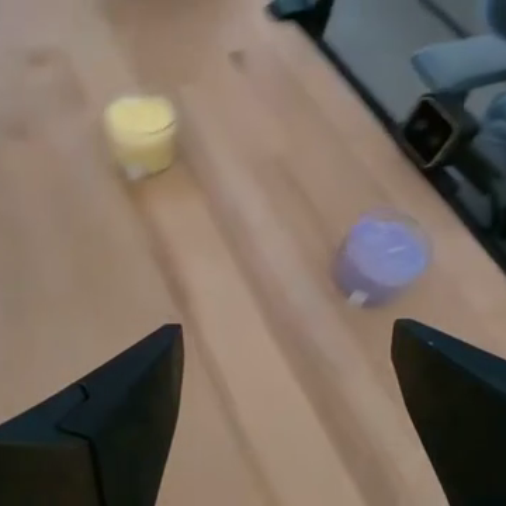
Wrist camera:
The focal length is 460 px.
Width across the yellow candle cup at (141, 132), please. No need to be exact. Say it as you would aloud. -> forty-five millimetres
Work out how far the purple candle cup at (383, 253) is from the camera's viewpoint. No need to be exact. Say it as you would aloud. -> two hundred eighty millimetres
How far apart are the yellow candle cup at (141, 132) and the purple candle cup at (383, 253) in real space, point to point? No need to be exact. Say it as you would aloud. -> one hundred seventy-four millimetres
